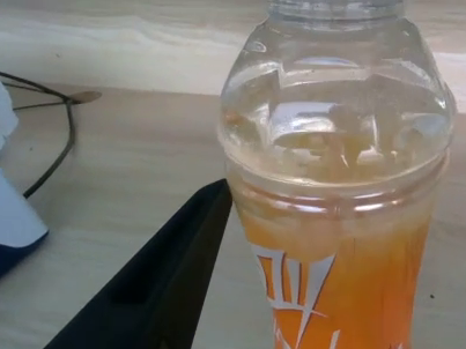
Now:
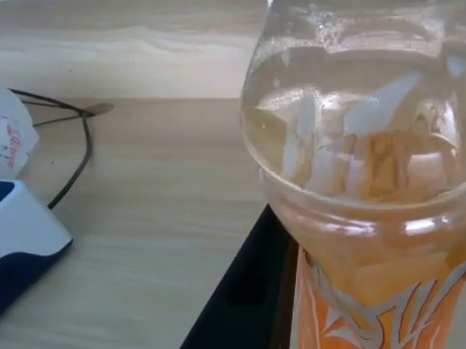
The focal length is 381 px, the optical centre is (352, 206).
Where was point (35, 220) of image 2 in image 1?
[8, 209]
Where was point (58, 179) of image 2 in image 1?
[37, 167]
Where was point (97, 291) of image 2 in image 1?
[70, 288]
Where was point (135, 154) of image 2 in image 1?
[121, 146]
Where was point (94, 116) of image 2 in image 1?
[79, 103]
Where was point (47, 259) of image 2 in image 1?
[20, 251]
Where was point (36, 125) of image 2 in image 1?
[16, 109]
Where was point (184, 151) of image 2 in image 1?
[172, 147]
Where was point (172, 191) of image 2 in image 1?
[157, 187]
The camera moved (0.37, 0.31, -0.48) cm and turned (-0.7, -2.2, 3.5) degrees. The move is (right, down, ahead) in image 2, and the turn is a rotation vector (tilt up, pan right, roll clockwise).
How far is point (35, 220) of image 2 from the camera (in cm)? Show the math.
Match in image 1: (8, 209)
Lens distortion: small
Without the rotation = (8, 209) rotated by (0.7, 2.2, -3.5) degrees = (34, 224)
Parallax in y = 224 - 220 = 4 px, too small to triangulate
Depth: about 29.8 cm
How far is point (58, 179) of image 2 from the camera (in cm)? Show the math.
Match in image 1: (37, 167)
Lens distortion: small
Without the rotation = (37, 167) rotated by (0.7, 2.2, -3.5) degrees = (59, 182)
Parallax in y = 182 - 179 = 3 px, too small to triangulate
Depth: about 41.0 cm
